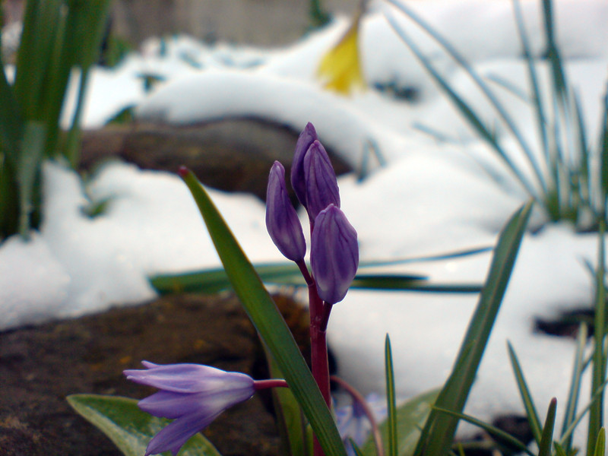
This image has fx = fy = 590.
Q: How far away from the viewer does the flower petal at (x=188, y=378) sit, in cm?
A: Approximately 7.3 cm.
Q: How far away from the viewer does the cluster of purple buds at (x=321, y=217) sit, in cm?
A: Approximately 6.9 cm.
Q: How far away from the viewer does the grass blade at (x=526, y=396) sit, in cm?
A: Approximately 9.5 cm.
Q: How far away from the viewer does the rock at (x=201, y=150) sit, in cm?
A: Approximately 27.0 cm.
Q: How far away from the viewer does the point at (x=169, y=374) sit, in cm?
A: Approximately 7.3 cm.
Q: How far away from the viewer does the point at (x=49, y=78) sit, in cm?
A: Approximately 17.4 cm.
